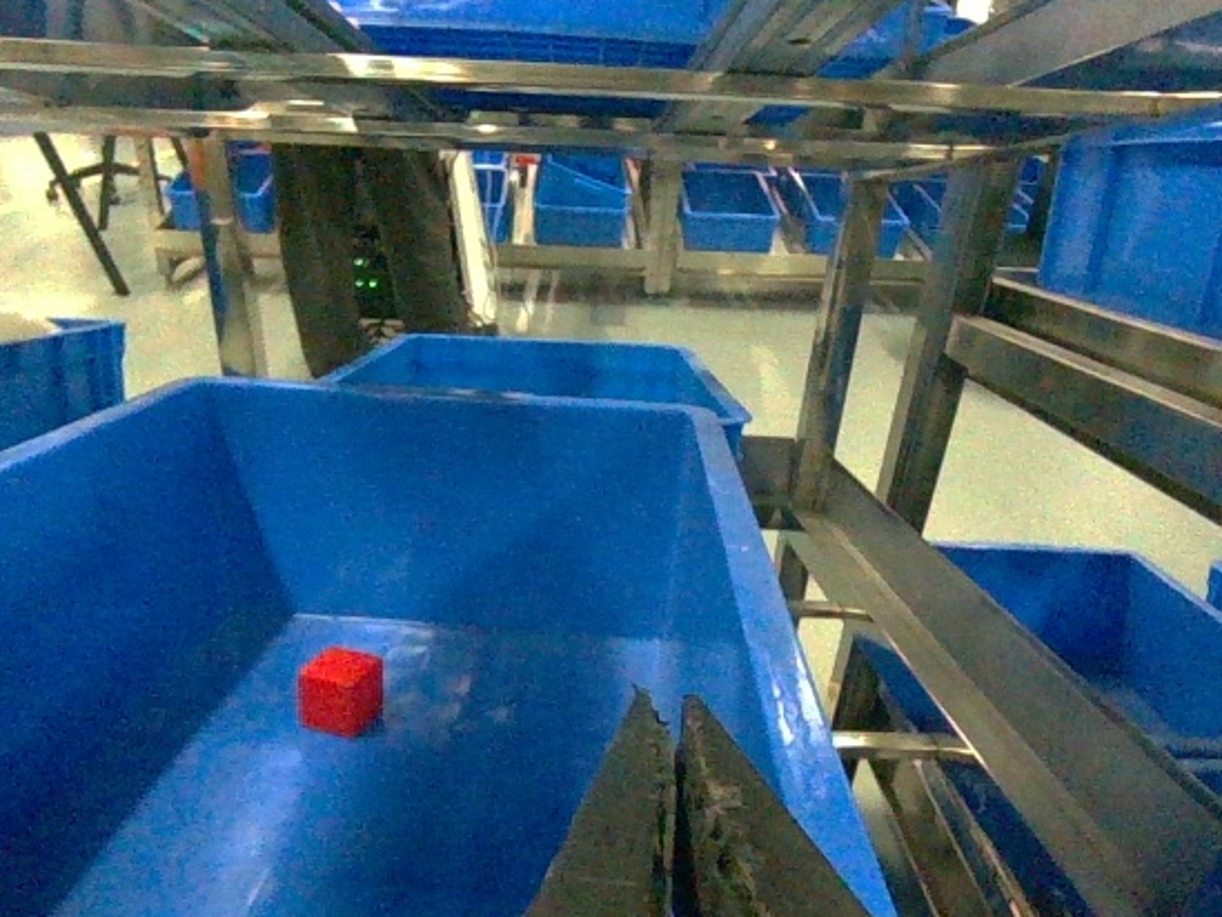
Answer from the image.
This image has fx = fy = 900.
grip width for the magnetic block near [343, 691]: 2 inches.
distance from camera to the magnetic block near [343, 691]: 20 inches.
